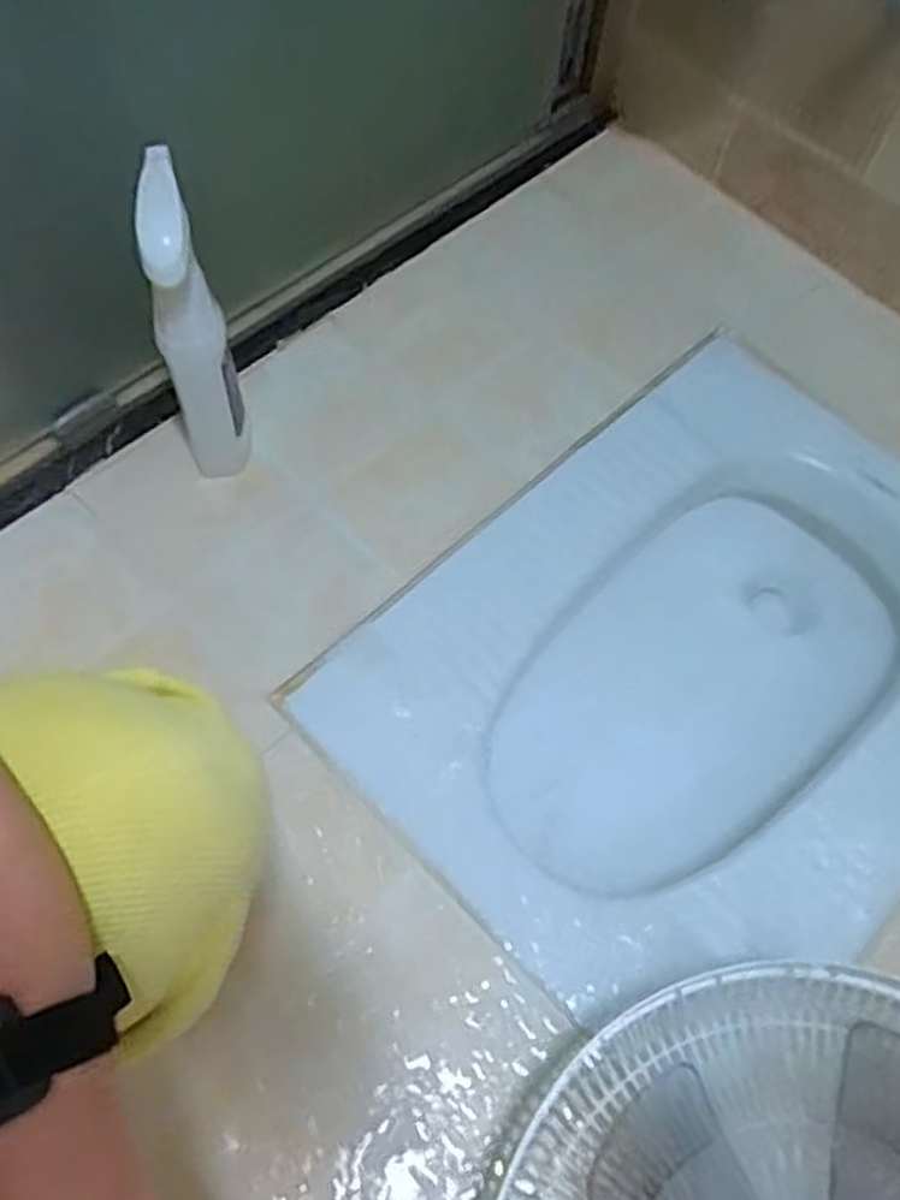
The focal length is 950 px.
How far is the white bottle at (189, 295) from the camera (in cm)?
73.0
